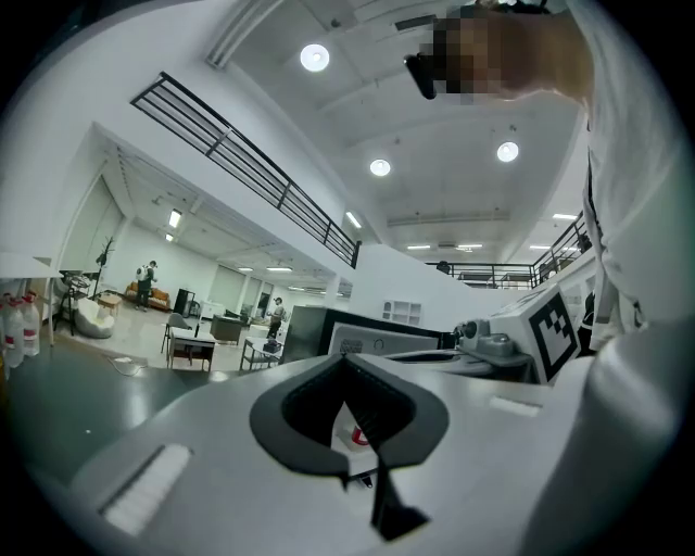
Out of the spot at column 273, row 165 and the spot at column 388, row 213, which is closer in?
A) the spot at column 388, row 213 B) the spot at column 273, row 165
B
Out of the spot at column 204, row 308 and the spot at column 332, row 302, which is closer in?
A) the spot at column 204, row 308 B) the spot at column 332, row 302
B
Is the spot at column 492, row 295 nearer than 200 centimeters to the camera or not?
A) No B) Yes
A
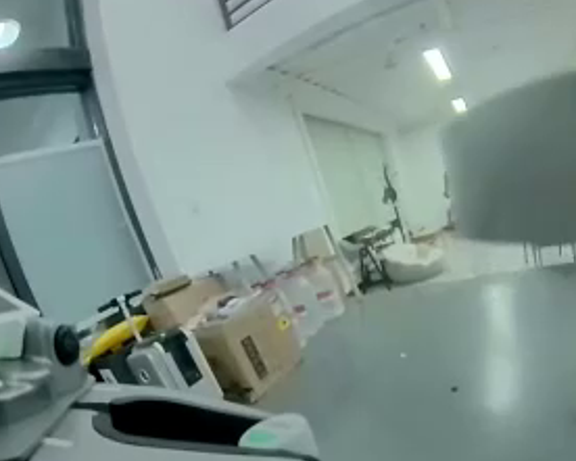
Out of the spot at column 414, row 265 and the spot at column 257, row 284, which is closer in?
A) the spot at column 414, row 265 B) the spot at column 257, row 284
B
Out of the spot at column 216, row 71 and the spot at column 430, row 184, which is closer in?
A) the spot at column 430, row 184 B) the spot at column 216, row 71
B
Is the spot at column 211, row 270 nearer than 100 centimeters to the camera or not?
A) Yes B) No
B
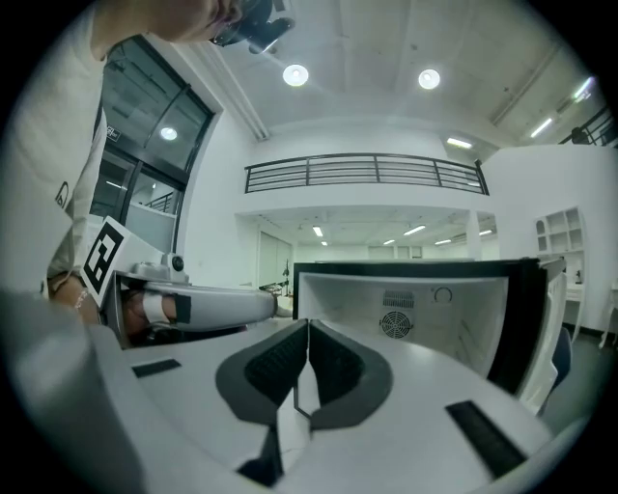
Out of the spot at column 410, row 189 and the spot at column 282, row 269, which is closer in?
A) the spot at column 410, row 189 B) the spot at column 282, row 269
A
Out of the spot at column 229, row 236 and the spot at column 389, row 203, which is closer in?
A) the spot at column 389, row 203 B) the spot at column 229, row 236
A
Is the spot at column 364, row 185 nearer than 700 centimeters to the camera or not?
A) Yes B) No
A
